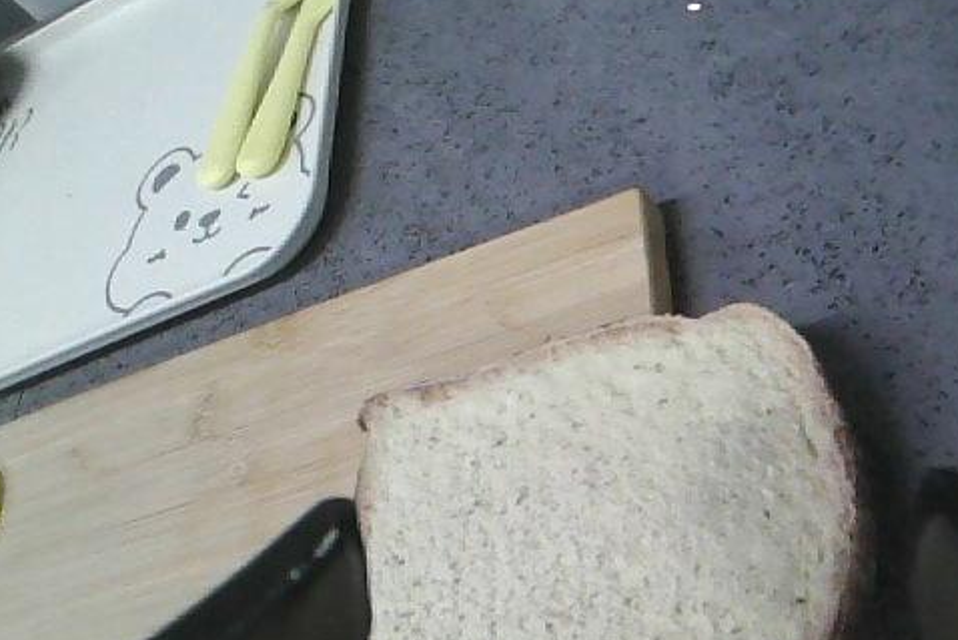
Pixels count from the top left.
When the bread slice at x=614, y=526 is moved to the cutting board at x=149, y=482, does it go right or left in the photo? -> left
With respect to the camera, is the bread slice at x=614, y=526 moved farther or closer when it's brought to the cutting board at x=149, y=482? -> farther
